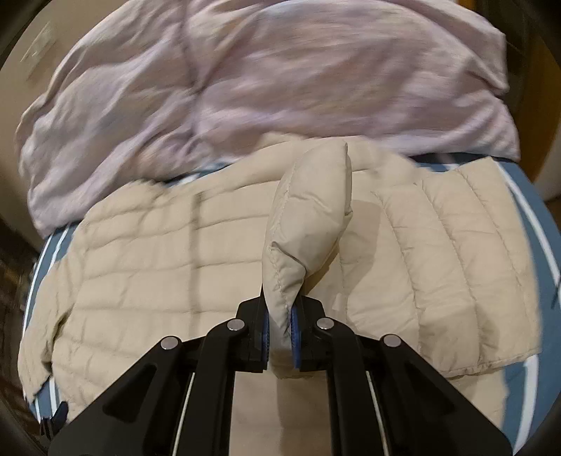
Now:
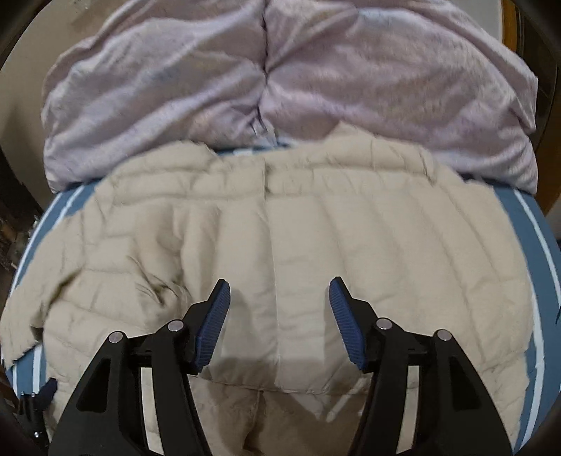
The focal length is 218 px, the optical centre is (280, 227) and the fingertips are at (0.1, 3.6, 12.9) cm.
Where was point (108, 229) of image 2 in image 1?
[86, 271]
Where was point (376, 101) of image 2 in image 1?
[303, 100]
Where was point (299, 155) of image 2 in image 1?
[229, 176]
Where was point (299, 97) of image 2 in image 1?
[226, 115]
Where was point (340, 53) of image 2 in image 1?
[256, 60]
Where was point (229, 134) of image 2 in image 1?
[171, 165]
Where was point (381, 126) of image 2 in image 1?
[312, 126]
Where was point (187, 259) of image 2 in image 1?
[138, 293]
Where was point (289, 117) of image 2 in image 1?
[221, 137]
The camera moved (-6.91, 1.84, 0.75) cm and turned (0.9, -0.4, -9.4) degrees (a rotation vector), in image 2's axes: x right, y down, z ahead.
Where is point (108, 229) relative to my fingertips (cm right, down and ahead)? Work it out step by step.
Same point in image 1: (86, 271)
Lens distortion: too large to triangulate
Depth ≈ 19.6 cm
Right of the camera ≈ -20.2 cm
Down from the camera ≈ 0.2 cm
From the fingertips = (right, down, depth) - fingertips = (-20.2, 0.2, 19.6) - (0.1, 3.6, 12.9) = (-20.3, -3.4, 6.7) cm
Is that point where the fingertips would close? no
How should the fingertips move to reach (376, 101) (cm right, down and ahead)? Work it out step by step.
Same point in image 1: (303, 100)
Lens distortion: too large to triangulate
Depth ≈ 21.8 cm
Right of the camera ≈ 12.1 cm
Down from the camera ≈ -15.8 cm
From the fingertips = (right, down, depth) - fingertips = (12.1, -15.8, 21.8) - (0.1, 3.6, 12.9) = (12.0, -19.4, 8.9) cm
Is that point where the fingertips would close? no
